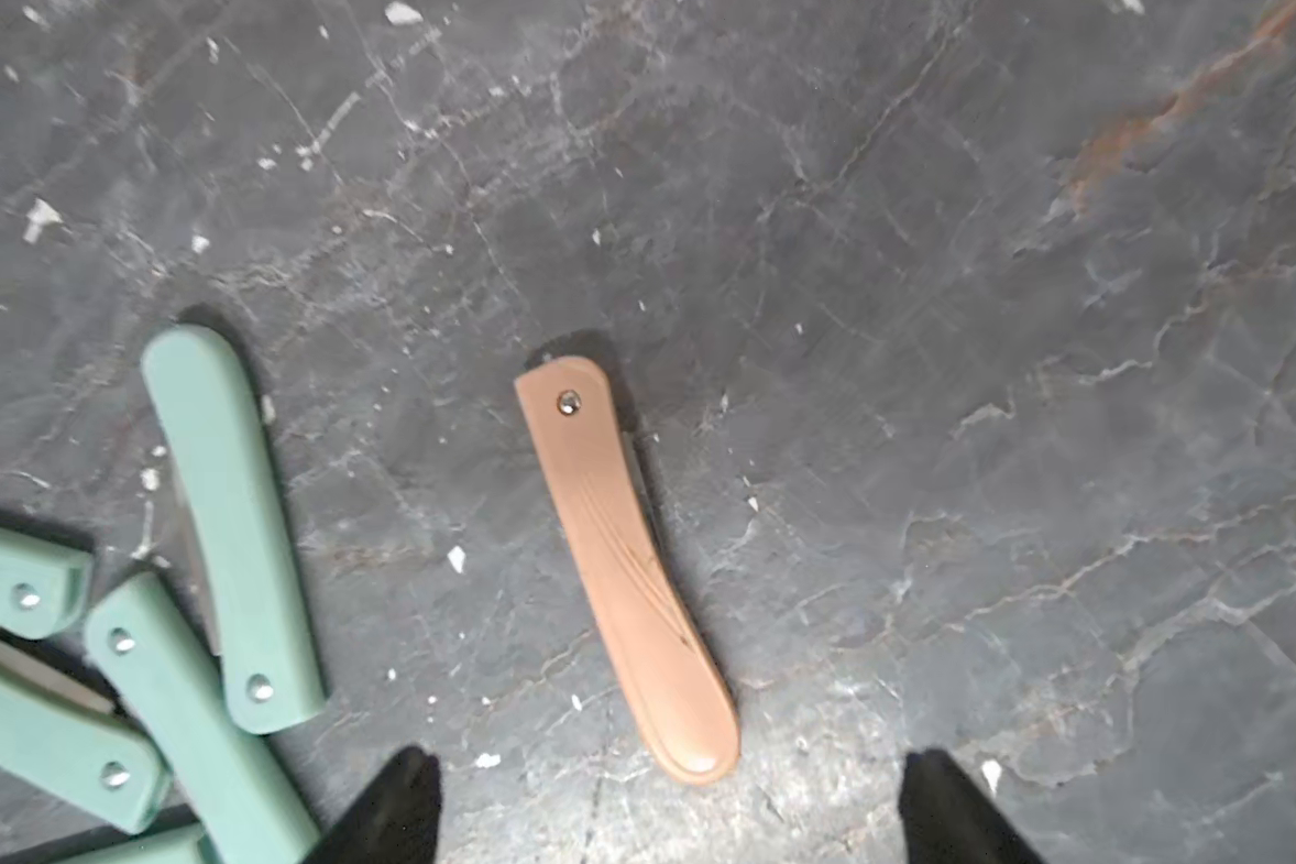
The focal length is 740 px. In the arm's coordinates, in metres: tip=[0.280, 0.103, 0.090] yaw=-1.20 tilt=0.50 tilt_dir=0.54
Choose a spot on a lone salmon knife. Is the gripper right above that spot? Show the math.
Lone salmon knife: pixel (625, 566)
Where the gripper would land: (717, 593)
Offset right in the image: about -0.021 m
Offset up in the image: about 0.007 m
Image right, in the arm's axes = (cos(yaw), sin(yaw)) = (cos(-1.20), sin(-1.20)) = (0.362, -0.932)
Image up, in the arm's axes = (-sin(yaw), cos(yaw)) = (0.932, 0.362)
Move = offset right * image right + offset up * image up = -0.021 * (0.362, -0.932) + 0.007 * (0.932, 0.362) = (-0.001, 0.022) m
Goal = tip + move = (0.280, 0.103) + (-0.001, 0.022) = (0.279, 0.125) m
Length of the move = sqrt((-0.001)^2 + 0.022^2) = 0.022 m
Lined up (within 0.02 m)? 0.022 >= 0.02, so no
